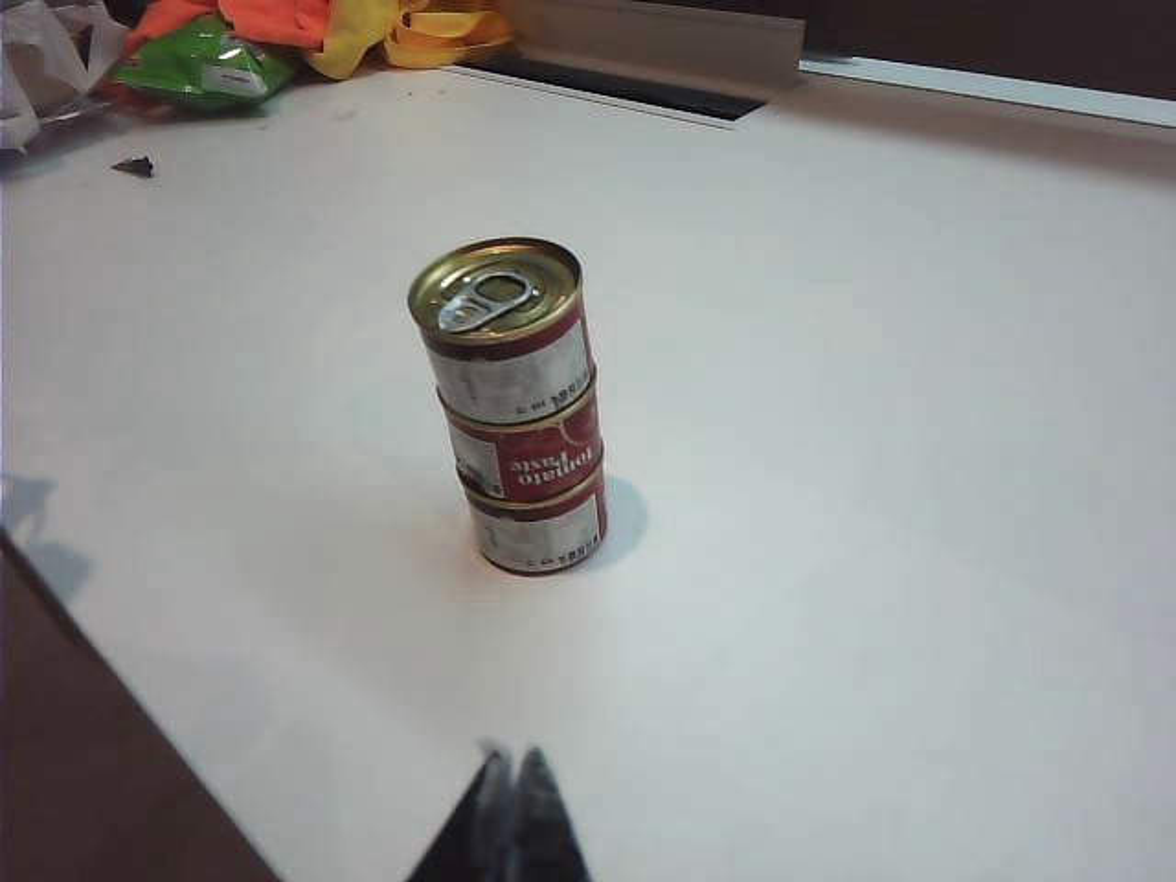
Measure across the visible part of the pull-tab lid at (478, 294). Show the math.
True size ≈ 5.2 cm
Edges: (411, 306), (579, 276)
Size in the image = √((579 - 411)² + (306 - 276)²) = 171 px
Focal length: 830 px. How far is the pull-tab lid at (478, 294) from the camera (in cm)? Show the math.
Depth = focal length × true size / size in the image = 830 × 5.2 / 171 = 25.2 cm
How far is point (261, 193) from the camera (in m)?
0.63
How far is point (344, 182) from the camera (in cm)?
63.1
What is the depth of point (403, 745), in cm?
25.8
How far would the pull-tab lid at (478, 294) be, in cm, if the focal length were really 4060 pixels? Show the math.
Depth = focal length × true size / size in the image = 4060 × 5.2 / 171 = 123.5 cm
